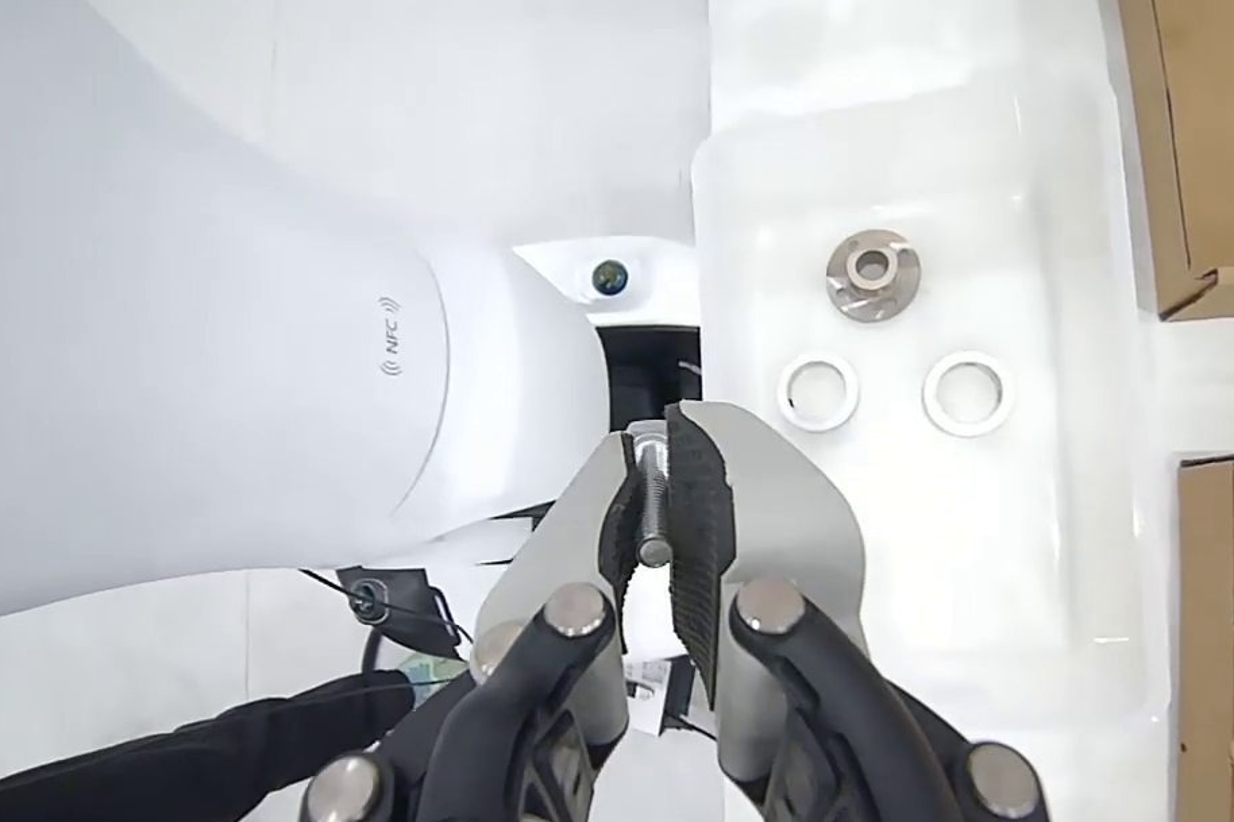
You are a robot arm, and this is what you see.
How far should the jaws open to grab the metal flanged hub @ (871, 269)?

5.6 centimeters.

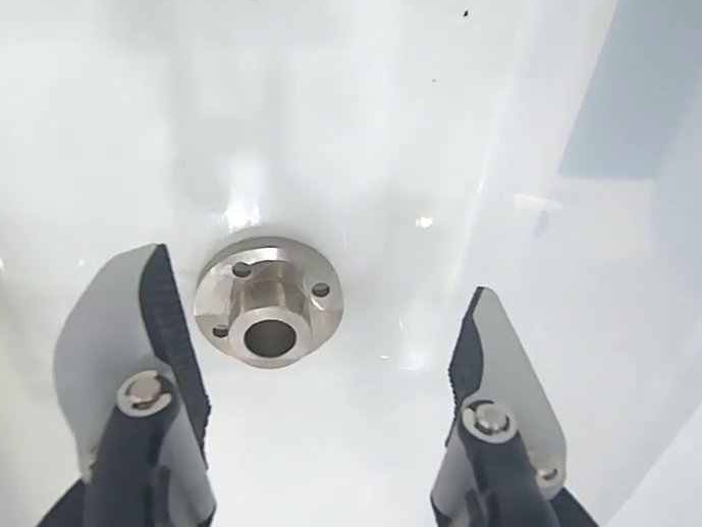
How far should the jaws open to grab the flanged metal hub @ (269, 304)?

5.3 centimeters.

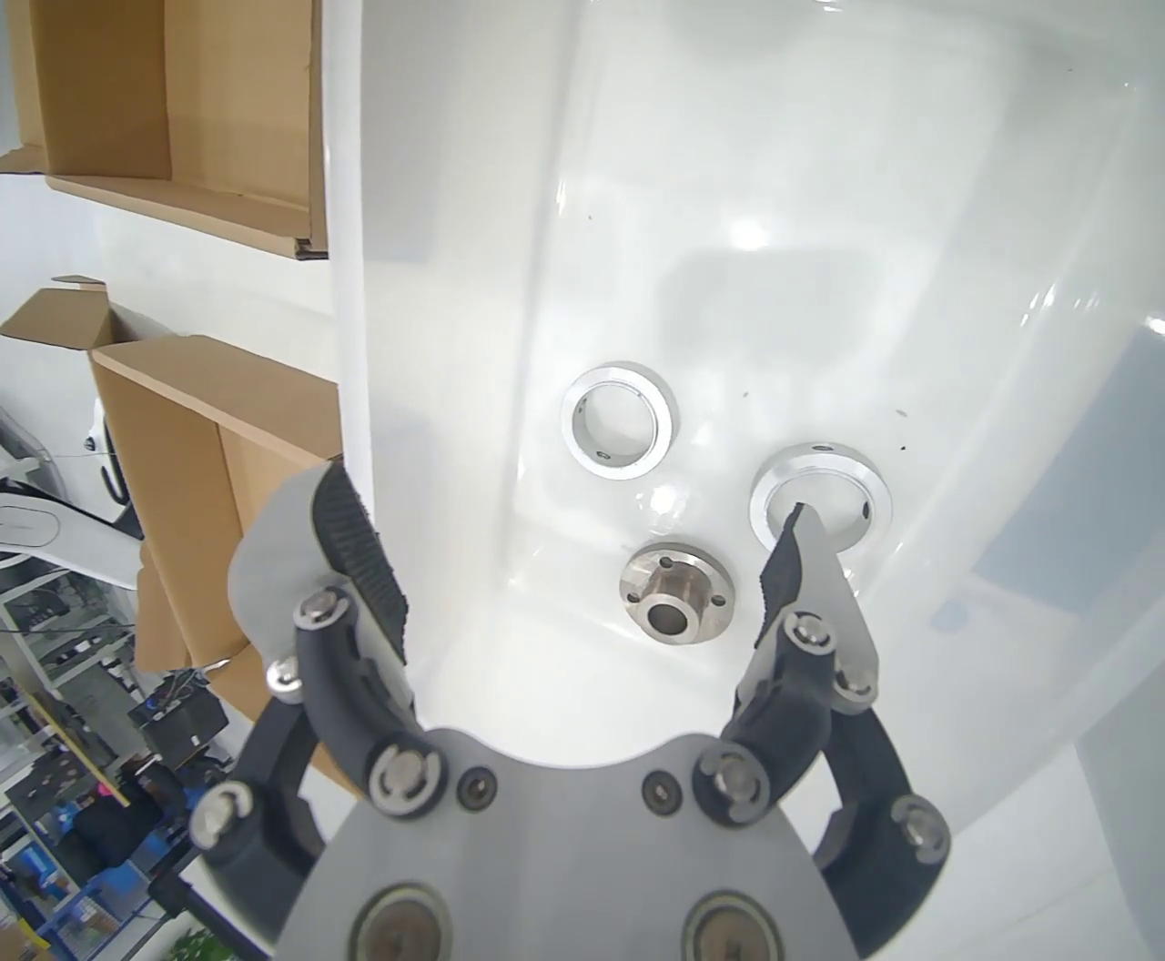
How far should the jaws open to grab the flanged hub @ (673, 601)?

5.5 centimeters.

